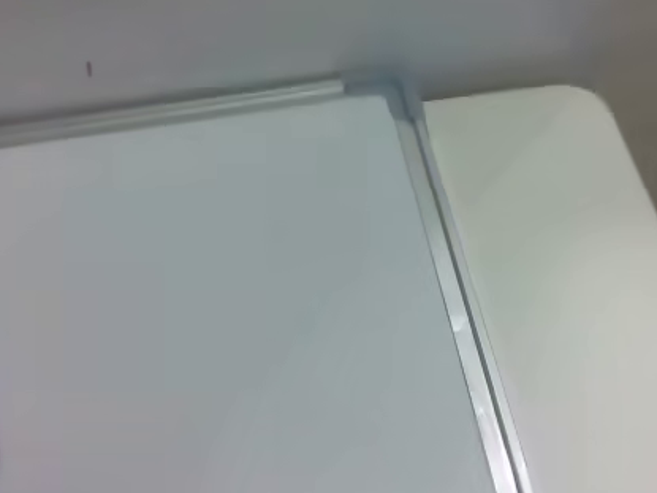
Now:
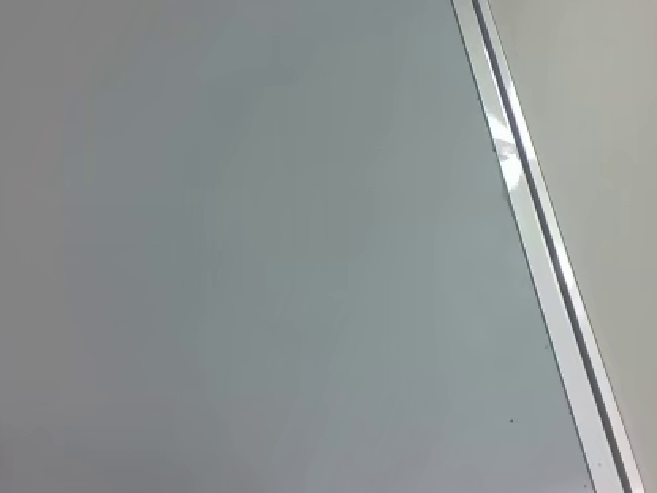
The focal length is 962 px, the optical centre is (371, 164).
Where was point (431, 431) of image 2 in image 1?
out of view
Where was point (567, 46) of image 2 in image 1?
[592, 478]
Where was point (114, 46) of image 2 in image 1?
out of view
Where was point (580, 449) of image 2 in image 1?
out of view
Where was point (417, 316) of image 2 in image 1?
out of view
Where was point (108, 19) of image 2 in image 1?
[94, 467]
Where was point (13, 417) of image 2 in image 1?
out of view
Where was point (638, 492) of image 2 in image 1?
out of view
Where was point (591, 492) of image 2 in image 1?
out of view
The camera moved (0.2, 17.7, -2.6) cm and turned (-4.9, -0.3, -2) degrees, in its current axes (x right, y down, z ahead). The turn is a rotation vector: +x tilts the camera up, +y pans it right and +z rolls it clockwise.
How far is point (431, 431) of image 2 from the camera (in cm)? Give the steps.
Match in image 1: out of view, so can't triangulate
Depth ~ 37.8 cm
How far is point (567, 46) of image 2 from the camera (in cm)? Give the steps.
Match in image 1: (592, 478)
Lens distortion: small
Corrected for the turn = (592, 478) rotated by (4.9, 0.3, 2) degrees = (583, 397)
Parallax in y = 397 - 46 = 351 px
Pixels from centre = 397 - 164 = 233 px
Depth = (focal length * move down - pixels from centre * move ahead) / parallax = (962 * 17.7 - 233 * (-2.6)) / 351 = (17027.4 - (-605.8)) / 351 = 17633.2 / 351 = 50.2 cm
